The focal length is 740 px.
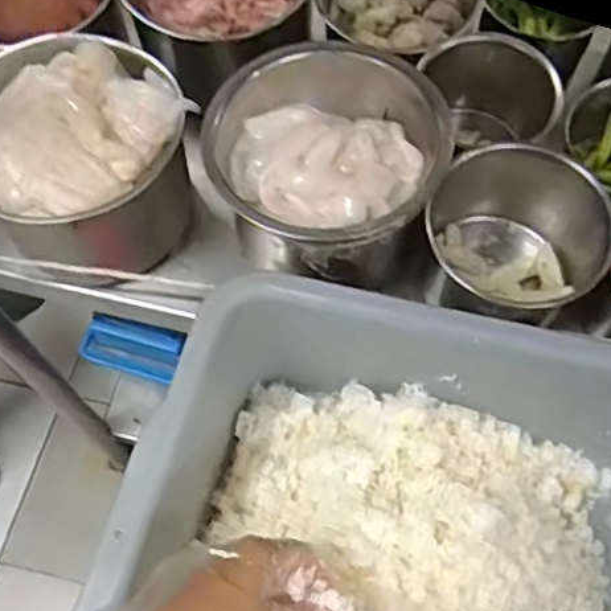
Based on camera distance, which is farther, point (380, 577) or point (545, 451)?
point (545, 451)

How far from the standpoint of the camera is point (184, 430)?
0.51 m

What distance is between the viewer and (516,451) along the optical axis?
0.61m

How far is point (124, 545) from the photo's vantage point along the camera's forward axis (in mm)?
469

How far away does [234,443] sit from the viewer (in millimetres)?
612

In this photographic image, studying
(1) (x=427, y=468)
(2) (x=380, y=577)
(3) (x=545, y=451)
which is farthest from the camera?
(3) (x=545, y=451)

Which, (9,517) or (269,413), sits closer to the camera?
(269,413)

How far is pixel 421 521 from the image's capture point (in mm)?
523

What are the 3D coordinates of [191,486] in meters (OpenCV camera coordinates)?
(-0.085, 0.135, 0.552)

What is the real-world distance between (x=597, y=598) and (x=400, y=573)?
0.664ft

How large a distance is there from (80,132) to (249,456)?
28.0 centimetres

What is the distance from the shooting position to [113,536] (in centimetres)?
46.7

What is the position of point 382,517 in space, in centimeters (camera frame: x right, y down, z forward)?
(5.4, 14.8, 51.6)

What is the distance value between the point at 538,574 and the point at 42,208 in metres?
0.46

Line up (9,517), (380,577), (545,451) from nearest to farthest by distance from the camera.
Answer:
1. (380,577)
2. (545,451)
3. (9,517)

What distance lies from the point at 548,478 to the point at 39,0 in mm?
603

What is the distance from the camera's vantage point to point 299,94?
0.57 m

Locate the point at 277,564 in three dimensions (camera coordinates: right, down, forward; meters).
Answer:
(-0.016, 0.146, 0.418)

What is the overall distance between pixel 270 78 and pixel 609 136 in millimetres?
294

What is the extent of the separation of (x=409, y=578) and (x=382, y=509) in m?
0.05

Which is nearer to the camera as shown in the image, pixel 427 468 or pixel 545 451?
pixel 427 468

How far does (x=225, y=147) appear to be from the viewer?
55.6 centimetres

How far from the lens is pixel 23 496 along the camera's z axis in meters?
1.28
